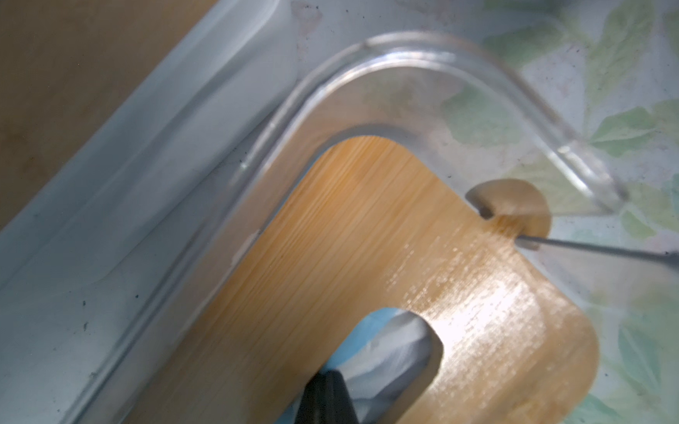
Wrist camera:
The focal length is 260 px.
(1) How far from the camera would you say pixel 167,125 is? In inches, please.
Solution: 3.3 in
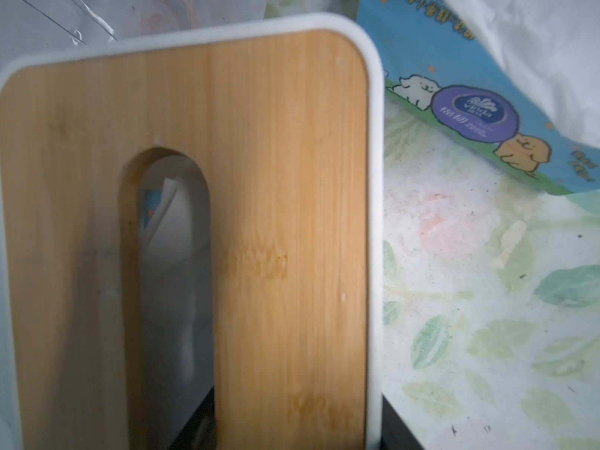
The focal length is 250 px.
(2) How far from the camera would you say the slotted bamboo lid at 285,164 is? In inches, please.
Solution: 2.5 in
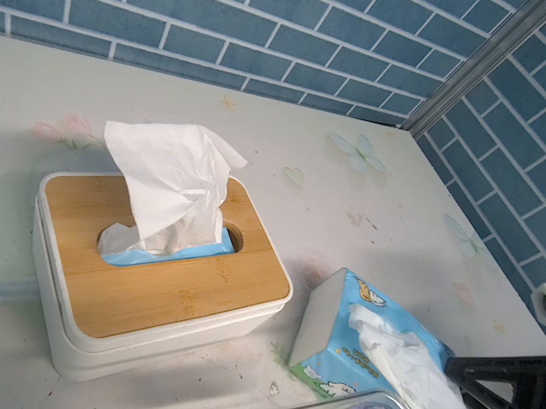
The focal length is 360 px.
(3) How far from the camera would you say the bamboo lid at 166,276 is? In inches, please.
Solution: 9.0 in
